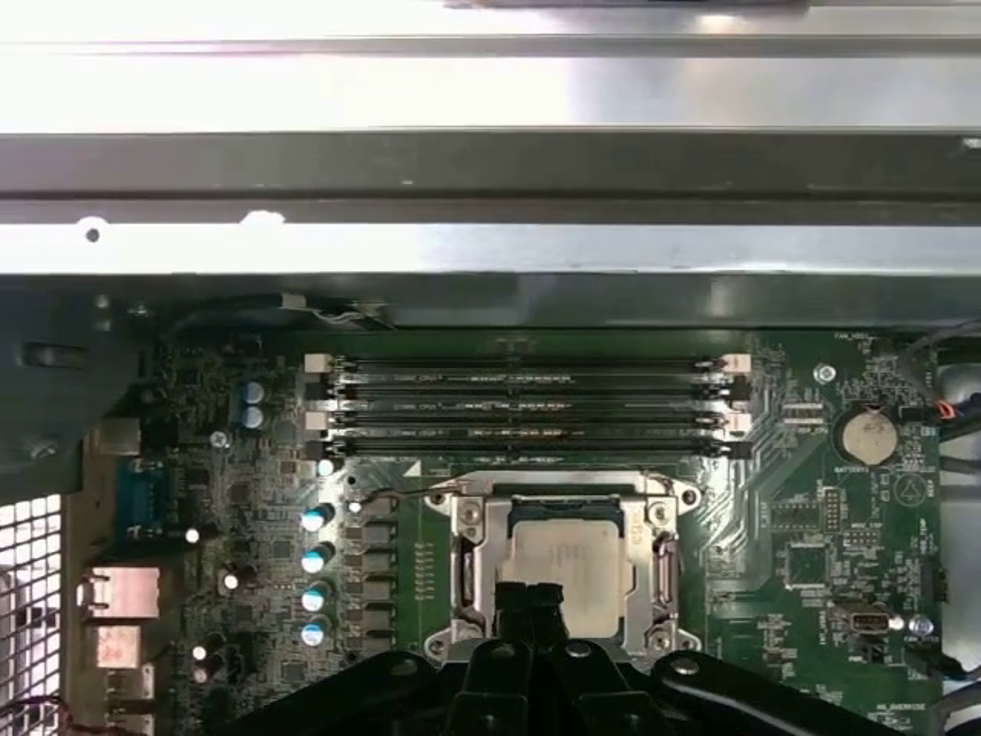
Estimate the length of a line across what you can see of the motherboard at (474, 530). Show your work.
Physical span ≈ 30.4 cm
Endpoints: (117, 532), (938, 528)
Span in the image = √((938 - 117)² + (532 - 528)²) = 821 px
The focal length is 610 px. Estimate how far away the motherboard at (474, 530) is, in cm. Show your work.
Distance = focal length × physical span / span in the image = 610 × 30.4 / 821 = 22.6 cm
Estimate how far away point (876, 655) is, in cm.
22.4
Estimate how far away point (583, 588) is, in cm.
21.8
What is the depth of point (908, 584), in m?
0.227
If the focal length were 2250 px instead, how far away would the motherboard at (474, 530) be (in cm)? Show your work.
Distance = focal length × physical span / span in the image = 2250 × 30.4 / 821 = 83.3 cm
